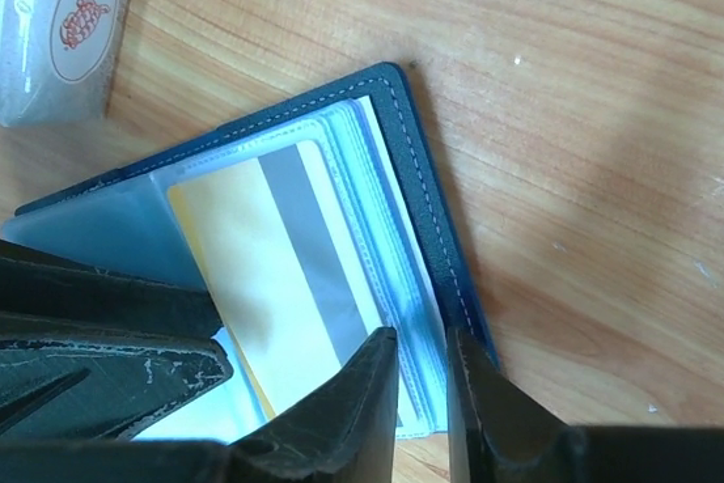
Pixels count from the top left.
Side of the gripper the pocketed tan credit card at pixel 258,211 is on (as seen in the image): left
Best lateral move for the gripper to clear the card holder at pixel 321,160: right.
